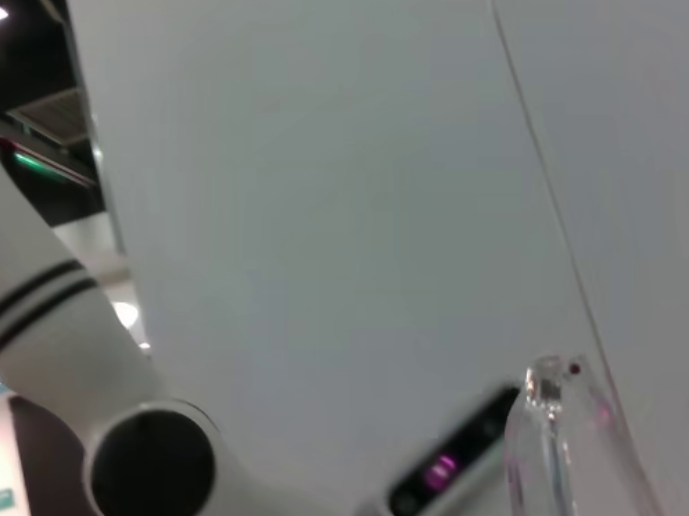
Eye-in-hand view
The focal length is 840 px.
Quick one: depth of point 581,242? Tell me briefly.
Point 581,242 sits about 27.1 inches away.
What is the distance between the camera and point 431,330? Tell me briefly.
That's 27.8 inches.
Need depth of point 512,106 from the camera. Tell me briefly.
I'd estimate 27.7 inches.
Measure the straight-line distance from point 581,242 to point 512,106. Tell me briefly.
It comes to 5.0 inches.
Straight-line distance, point 455,340 to point 431,330? Tell me briefly.
Looks like 0.8 inches.
